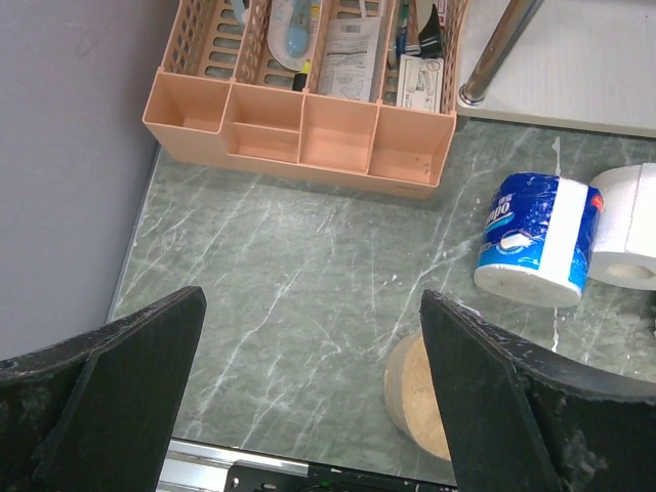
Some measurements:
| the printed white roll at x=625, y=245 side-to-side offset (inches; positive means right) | +11.4 |
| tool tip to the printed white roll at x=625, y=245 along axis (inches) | 6.9 |
